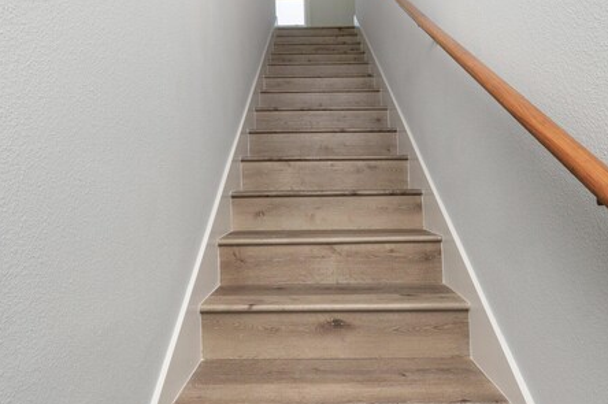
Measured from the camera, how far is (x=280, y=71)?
3.34m

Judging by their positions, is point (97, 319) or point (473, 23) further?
point (473, 23)

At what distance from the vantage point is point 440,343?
1.46 m

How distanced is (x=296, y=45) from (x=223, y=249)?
264 centimetres

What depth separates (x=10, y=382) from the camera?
0.66 m

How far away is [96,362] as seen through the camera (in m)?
0.89

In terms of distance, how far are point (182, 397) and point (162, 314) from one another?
0.24m

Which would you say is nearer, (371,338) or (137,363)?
(137,363)

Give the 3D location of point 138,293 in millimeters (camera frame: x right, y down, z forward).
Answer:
(-360, 198, 1080)

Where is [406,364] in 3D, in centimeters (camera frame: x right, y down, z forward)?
(30, 48, 141)

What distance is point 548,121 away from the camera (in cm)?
80

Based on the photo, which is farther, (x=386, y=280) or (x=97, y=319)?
(x=386, y=280)

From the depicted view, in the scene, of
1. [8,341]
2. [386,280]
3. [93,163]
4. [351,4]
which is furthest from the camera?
[351,4]

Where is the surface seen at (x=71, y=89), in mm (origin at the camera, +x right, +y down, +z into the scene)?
(-375, -184, 779)

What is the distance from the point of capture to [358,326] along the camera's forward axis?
1473 millimetres

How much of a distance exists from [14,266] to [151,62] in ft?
2.11

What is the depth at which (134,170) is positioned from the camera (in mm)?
1053

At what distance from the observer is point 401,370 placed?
4.52 feet

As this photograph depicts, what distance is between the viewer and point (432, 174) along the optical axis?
6.04ft

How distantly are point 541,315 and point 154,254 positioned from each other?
2.95ft

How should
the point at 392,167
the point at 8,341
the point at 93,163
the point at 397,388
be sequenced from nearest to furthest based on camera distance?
the point at 8,341, the point at 93,163, the point at 397,388, the point at 392,167

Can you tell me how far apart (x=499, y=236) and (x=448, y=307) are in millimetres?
322

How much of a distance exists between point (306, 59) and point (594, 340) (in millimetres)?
3133
